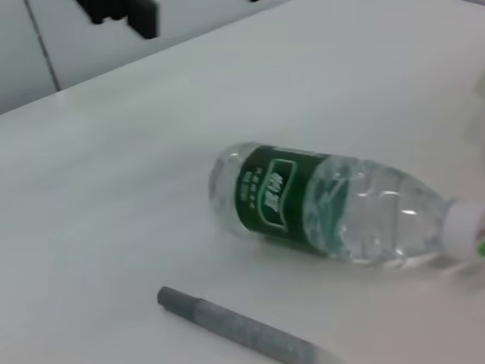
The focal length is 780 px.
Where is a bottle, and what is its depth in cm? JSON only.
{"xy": [347, 208], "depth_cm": 45.1}
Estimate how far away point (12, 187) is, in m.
0.722
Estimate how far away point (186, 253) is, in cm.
54.0
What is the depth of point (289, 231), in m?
0.480
